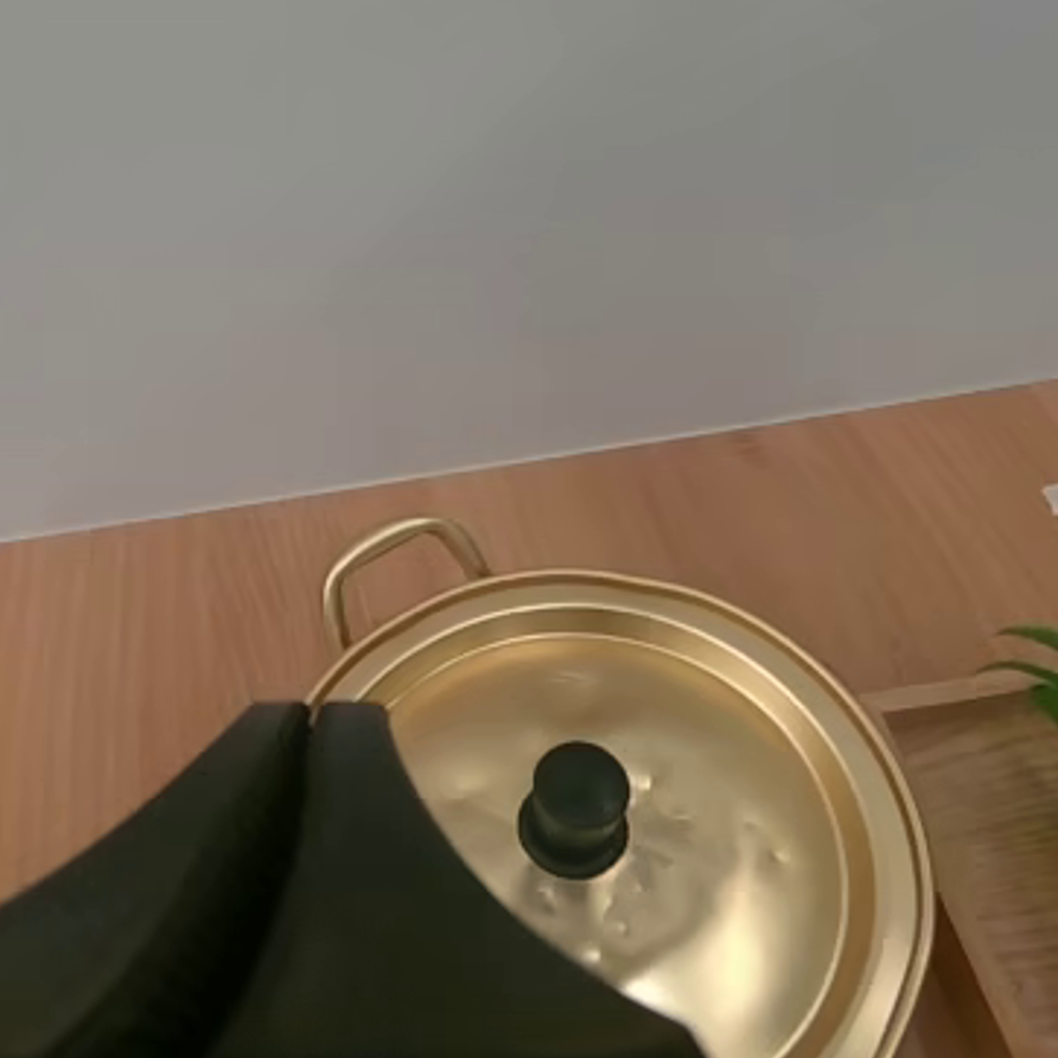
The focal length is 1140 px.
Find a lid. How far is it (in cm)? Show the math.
Position in the image: (727, 735)
Endpoints: (465, 586), (908, 1029)
Apparent span = √((908 − 465)² + (1029 − 586)²) = 626 px
Real span ≈ 16.2 cm
Depth = focal length × real span / apparent span = 1140 × 16.2 / 626 = 29.5 cm
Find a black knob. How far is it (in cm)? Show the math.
Position in the image: (581, 808)
Endpoints: (569, 879), (577, 742)
Apparent span = √((577 − 569)² + (879 − 742)²) = 137 px
Real span ≈ 3.5 cm
Depth = focal length × real span / apparent span = 1140 × 3.5 / 137 = 29.1 cm
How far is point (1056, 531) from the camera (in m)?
0.442
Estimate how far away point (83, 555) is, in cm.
46.6
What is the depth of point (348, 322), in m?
0.419
